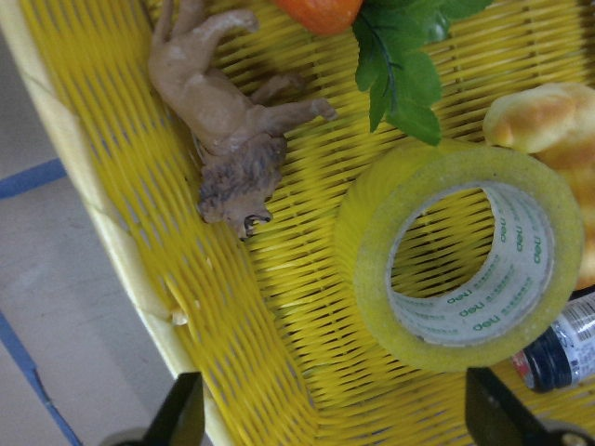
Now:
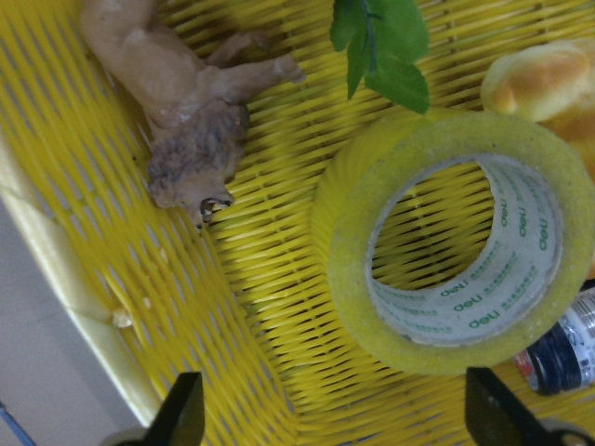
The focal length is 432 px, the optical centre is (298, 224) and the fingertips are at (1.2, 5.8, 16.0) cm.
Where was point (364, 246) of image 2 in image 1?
[385, 258]
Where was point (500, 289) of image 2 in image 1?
[500, 297]
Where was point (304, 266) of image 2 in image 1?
[327, 275]
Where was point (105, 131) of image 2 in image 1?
[164, 157]
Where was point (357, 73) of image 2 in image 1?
[379, 112]
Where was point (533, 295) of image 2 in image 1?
[529, 302]
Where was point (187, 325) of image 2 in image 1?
[227, 325]
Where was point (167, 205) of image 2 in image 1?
[214, 220]
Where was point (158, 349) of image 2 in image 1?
[205, 346]
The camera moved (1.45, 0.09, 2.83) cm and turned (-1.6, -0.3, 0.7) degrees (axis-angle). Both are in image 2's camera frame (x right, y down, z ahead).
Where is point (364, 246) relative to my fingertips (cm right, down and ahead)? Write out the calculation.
Match in image 1: (385, 258)
Lens distortion: small
With the camera's turn undone = (385, 258) rotated by (1.6, 0.3, -0.7) degrees = (388, 245)
Parallax in x = 388 - 364 = 24 px
Pixels from centre = 388 - 298 = 90 px
Depth = (focal length * move right - pixels from centre * move ahead) / parallax = (432 * 1.45 - 90 * 2.83) / 24 = (626.4 - 254.7) / 24 = 371.7 / 24 = 15.5 cm
Right of the camera = (x - centre x) * depth / focal length = (364 - 298) * 15.5 / 432 = 2.4 cm
Down from the camera = (y - centre y) * depth / focal length = (246 - 224) * 15.5 / 432 = 0.8 cm
Offset = (right, down, depth) - fingertips = (2.4, 0.8, 15.5) - (1.2, 5.8, 16.0) = (1.2, -5.0, -0.5) cm
Between the fingers? no
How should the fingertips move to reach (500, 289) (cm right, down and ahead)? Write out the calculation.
Match in image 1: (500, 297)
Lens distortion: small
With the camera's turn undone = (500, 297) rotated by (1.6, 0.3, -0.7) degrees = (503, 282)
Parallax in y = 282 - 289 = -7 px, too small to triangulate
Estimated depth ~ 20.0 cm
Right of the camera = (x - centre x) * depth / focal length = (500 - 298) * 20.0 / 432 = 9.4 cm
Down from the camera = (y - centre y) * depth / focal length = (289 - 224) * 20.0 / 432 = 3.0 cm
Offset = (right, down, depth) - fingertips = (9.4, 3.0, 20.0) - (1.2, 5.8, 16.0) = (8.2, -2.8, 4.0) cm
Between the fingers? no
